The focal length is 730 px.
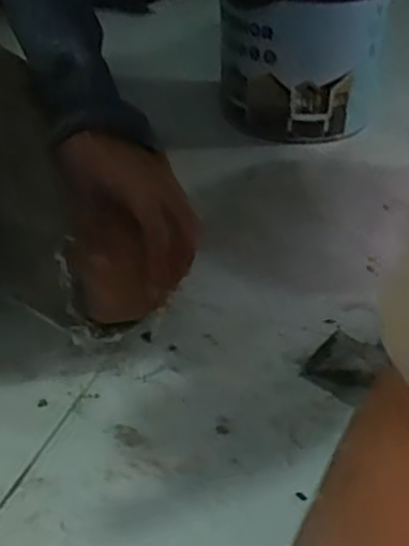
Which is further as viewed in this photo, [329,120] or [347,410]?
[329,120]

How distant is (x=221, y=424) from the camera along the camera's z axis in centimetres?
70.7

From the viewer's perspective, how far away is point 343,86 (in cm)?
116.9

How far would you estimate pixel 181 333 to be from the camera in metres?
0.819

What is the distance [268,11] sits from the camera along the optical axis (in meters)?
1.092

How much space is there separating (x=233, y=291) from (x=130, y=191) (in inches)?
12.44

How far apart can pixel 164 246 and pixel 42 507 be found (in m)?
0.249

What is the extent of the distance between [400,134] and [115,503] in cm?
88.7

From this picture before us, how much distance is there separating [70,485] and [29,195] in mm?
259

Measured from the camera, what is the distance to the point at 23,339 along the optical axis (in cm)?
80.3

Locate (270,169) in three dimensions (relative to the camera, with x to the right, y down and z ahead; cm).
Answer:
(10.3, -16.0, 113.7)

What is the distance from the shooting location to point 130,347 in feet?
2.634

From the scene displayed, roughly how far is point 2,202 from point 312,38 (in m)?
0.659

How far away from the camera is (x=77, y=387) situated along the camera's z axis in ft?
2.464

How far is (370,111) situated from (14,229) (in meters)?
0.797

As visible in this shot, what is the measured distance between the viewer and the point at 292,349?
79.3 centimetres

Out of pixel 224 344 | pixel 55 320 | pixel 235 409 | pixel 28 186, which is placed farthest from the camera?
pixel 224 344

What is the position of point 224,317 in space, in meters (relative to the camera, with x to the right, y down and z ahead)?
(0.023, 0.052, 0.842)

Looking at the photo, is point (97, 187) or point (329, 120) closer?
point (97, 187)

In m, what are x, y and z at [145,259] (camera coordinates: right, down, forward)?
(-0.049, -0.011, 0.612)

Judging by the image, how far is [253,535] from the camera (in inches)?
24.01

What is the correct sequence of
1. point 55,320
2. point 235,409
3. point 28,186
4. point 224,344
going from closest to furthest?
point 28,186 < point 55,320 < point 235,409 < point 224,344

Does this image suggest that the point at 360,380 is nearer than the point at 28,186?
No
